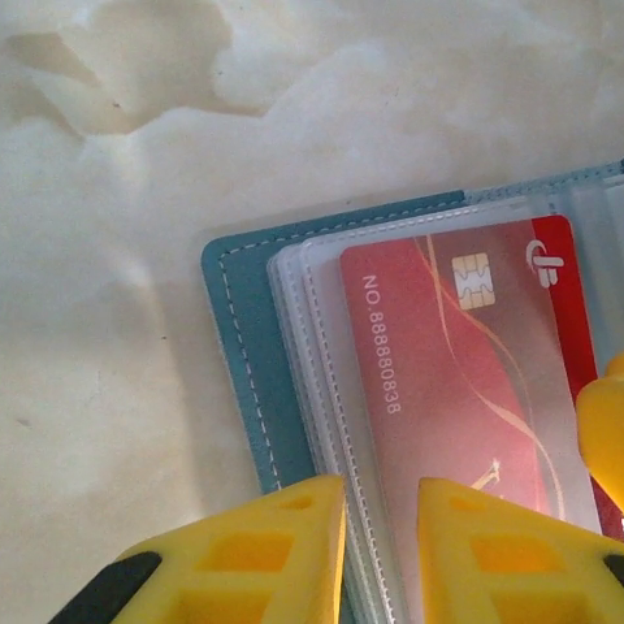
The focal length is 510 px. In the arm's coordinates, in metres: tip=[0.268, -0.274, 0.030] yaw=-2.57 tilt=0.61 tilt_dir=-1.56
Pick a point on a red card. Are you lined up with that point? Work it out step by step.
Red card: pixel (462, 345)
Going straight down, the gripper lands at: (370, 493)
Gap right in the image: about 0.018 m
Gap up in the image: about 0.029 m
Image right, in the arm's axes = (cos(yaw), sin(yaw)) = (cos(-2.57), sin(-2.57)) = (-0.841, -0.541)
Image up, in the arm's axes = (-sin(yaw), cos(yaw)) = (0.541, -0.841)
Move = gap right * image right + gap up * image up = 0.018 * (-0.841, -0.541) + 0.029 * (0.541, -0.841) = (0.001, -0.034) m
New position = tip + move = (0.268, -0.274) + (0.001, -0.034) = (0.269, -0.308) m
Distance to move = sqrt(0.001^2 + (-0.034)^2) = 0.034 m
Lined up (within 0.02 m)? 0.034 >= 0.02, so no
